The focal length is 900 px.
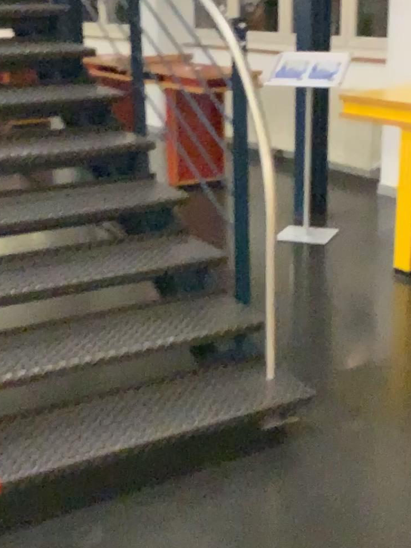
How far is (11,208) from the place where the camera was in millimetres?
3357

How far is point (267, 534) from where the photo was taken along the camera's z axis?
8.10 ft

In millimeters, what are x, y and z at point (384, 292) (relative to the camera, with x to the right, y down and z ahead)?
(883, 91, 4403)

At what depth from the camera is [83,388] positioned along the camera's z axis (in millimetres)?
3140

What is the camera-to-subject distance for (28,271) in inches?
126

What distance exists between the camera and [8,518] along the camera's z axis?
259 centimetres

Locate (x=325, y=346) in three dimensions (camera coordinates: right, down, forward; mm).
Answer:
(501, 302, 3709)

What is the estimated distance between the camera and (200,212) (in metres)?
3.60

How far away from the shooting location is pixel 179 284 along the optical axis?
3.64 meters

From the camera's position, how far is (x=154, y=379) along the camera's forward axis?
320 centimetres

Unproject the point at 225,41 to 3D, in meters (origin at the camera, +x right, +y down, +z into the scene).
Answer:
(0.07, -0.81, 3.12)

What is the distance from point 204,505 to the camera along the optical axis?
8.59ft
